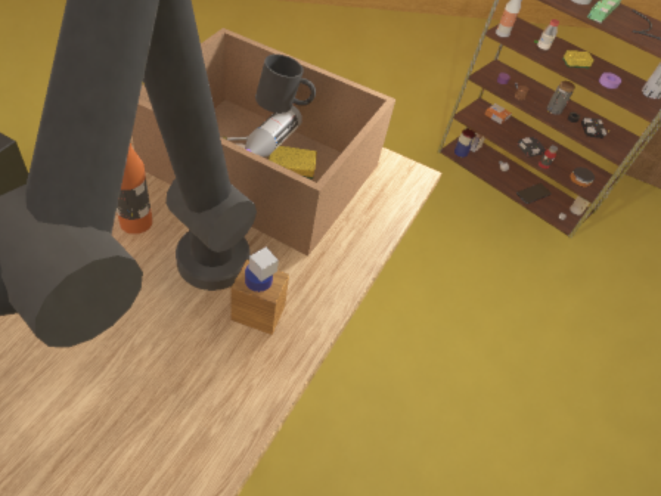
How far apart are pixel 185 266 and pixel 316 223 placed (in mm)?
236

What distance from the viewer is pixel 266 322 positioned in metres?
0.883

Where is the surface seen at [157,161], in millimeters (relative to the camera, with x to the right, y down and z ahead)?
(-336, -167, 1056)

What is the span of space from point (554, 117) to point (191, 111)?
1938 millimetres

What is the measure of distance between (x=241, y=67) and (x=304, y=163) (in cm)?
26.0

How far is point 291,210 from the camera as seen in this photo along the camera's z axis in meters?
0.957

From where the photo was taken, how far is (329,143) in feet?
3.970

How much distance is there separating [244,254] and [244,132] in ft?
1.205

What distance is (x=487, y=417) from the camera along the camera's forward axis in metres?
1.857

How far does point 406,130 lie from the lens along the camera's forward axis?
2.746m

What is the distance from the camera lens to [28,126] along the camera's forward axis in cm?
241.3

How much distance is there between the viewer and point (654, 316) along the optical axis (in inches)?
87.53

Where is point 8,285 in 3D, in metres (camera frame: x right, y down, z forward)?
(-0.254, 0.030, 0.423)

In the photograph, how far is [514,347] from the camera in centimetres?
204.2

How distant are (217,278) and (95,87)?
50.9 cm

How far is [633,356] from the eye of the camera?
82.36 inches

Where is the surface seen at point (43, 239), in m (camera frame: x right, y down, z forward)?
(-0.225, -0.006, 0.422)
